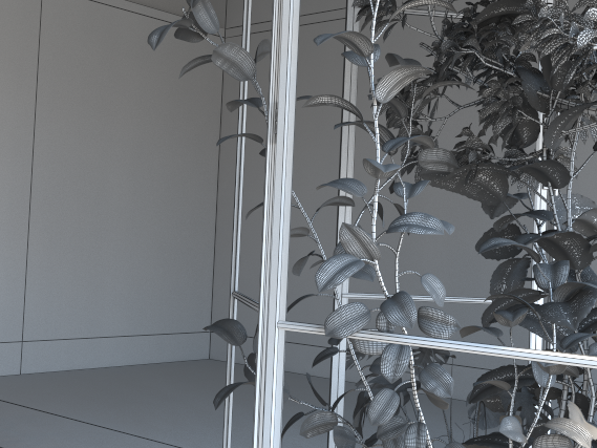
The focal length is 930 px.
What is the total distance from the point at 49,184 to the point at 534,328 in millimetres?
7194

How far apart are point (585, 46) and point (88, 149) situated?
7833mm

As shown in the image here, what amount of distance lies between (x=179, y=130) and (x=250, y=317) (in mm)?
2237

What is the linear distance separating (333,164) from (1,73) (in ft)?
11.3

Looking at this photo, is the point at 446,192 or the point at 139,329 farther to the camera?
the point at 139,329

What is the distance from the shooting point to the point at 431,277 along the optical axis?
224 centimetres

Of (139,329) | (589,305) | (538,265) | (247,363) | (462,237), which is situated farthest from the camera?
(139,329)

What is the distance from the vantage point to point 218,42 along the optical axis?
10832 mm

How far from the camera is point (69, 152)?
9.27 metres

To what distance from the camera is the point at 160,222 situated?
33.5 feet

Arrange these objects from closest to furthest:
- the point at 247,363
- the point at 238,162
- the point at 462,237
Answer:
the point at 247,363, the point at 238,162, the point at 462,237

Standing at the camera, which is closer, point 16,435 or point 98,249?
point 16,435

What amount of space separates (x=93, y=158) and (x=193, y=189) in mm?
1432

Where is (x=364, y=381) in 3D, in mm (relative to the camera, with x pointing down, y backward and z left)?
(454, -2698, -190)

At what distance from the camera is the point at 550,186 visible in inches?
116

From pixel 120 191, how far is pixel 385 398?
7736mm

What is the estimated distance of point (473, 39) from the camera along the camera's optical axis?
2.99 m

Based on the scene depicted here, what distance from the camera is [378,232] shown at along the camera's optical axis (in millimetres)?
9349

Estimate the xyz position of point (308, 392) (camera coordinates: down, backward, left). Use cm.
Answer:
(156, -863, -10)

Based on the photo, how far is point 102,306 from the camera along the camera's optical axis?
9.62m

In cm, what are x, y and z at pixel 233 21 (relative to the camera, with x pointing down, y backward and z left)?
(-237, -1083, 76)

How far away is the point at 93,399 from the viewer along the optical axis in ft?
25.3

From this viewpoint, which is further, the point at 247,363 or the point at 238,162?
the point at 238,162
